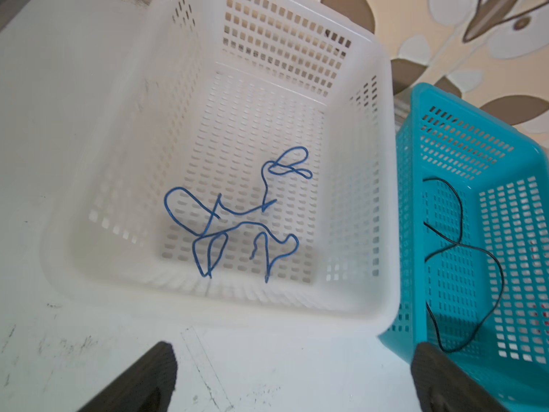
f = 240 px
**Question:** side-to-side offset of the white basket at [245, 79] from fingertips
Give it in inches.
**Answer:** Close to 2.9 in left.

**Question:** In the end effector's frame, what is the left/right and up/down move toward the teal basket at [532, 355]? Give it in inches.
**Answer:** Move the gripper 12.3 in right and 8.1 in down.

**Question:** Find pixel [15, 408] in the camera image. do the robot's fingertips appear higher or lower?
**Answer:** The robot's fingertips are higher in the camera image.

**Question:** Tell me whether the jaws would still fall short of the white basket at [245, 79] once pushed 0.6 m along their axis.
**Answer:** No.

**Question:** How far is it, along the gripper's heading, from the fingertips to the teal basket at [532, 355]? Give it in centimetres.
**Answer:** Looks like 14.5 cm.

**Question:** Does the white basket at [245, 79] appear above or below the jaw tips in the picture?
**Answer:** The white basket at [245, 79] appears above the jaw tips in the picture.

